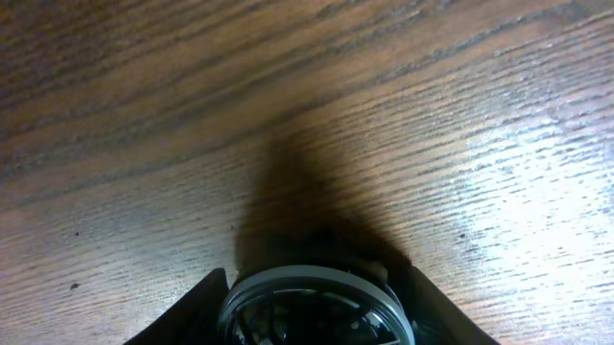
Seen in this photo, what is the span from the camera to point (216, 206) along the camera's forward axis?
0.096 m

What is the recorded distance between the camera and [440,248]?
0.308 feet

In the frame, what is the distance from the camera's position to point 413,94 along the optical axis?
7.9cm

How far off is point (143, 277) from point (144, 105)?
0.061 m

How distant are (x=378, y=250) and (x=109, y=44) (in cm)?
9.5

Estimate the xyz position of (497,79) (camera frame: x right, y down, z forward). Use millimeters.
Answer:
(47, -23, 76)

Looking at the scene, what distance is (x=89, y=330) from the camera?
12.1 centimetres

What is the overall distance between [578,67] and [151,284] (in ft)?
0.461

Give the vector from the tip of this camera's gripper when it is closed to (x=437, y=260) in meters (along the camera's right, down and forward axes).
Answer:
(0.041, -0.007, 0.001)

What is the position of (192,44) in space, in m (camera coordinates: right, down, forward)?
(-0.029, -0.032, 0.079)

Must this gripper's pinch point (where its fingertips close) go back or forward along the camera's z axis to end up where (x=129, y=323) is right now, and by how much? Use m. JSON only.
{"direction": "forward", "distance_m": 0.023}

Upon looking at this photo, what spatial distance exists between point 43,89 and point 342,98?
0.084 meters

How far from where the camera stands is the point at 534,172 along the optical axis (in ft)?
0.272

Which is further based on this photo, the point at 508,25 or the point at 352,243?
the point at 352,243

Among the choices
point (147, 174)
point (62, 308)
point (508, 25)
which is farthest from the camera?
point (62, 308)

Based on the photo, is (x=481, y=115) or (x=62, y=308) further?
(x=62, y=308)

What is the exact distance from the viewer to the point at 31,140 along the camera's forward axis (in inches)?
3.67

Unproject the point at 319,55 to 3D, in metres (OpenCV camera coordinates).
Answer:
(0.004, -0.029, 0.077)

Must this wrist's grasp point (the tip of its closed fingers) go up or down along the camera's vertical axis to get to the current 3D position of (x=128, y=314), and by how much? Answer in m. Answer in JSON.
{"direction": "down", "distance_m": 0.019}

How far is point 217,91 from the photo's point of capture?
83 mm

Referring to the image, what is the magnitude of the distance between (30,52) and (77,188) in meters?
0.040

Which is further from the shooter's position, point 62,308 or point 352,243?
point 62,308

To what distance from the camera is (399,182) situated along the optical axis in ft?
0.287

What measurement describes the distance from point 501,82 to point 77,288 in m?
0.152

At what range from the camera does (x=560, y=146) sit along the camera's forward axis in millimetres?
80

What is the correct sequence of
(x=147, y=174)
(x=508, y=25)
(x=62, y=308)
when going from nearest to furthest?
(x=508, y=25) < (x=147, y=174) < (x=62, y=308)

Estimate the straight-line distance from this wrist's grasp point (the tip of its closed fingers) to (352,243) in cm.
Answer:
2.0
